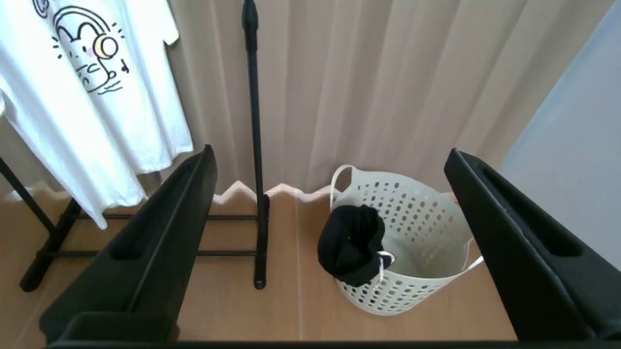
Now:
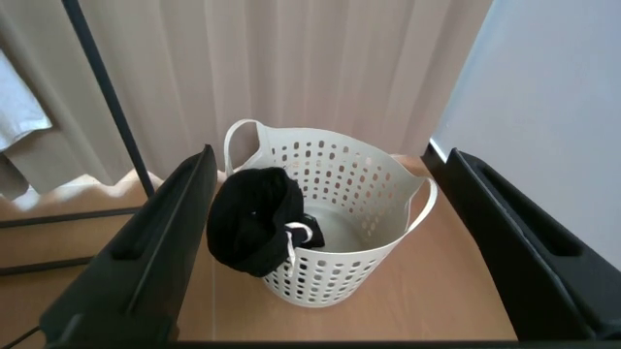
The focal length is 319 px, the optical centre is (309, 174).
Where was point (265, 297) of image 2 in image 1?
[339, 301]
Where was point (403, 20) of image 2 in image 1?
[475, 92]
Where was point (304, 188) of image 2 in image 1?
hidden
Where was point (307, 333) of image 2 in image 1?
[371, 334]
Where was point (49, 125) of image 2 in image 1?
[192, 149]
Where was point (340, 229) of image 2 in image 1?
[400, 253]
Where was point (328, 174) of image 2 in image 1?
[398, 208]
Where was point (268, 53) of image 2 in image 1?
[362, 110]
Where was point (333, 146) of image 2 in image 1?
[405, 188]
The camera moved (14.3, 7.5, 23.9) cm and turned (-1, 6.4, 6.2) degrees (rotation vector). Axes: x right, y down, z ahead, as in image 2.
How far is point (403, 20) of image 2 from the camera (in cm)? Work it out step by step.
Same point in image 1: (475, 92)
Lens distortion: small
With the camera's turn undone = (475, 92) rotated by (1, -6.4, -6.2) degrees = (423, 75)
Disparity in y = 75 - 20 = 55 px
Pixels from centre = 75 - 174 = -99 px
Depth = (focal length * move down - pixels from centre * move ahead) / disparity = (319 * 7.5 - (-99) * 23.9) / 55 = (2392.5 - (-2366.1)) / 55 = 4758.6 / 55 = 86.5 cm
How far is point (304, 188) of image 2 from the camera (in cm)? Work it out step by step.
Same point in image 1: hidden, so can't triangulate
Depth: about 98.0 cm
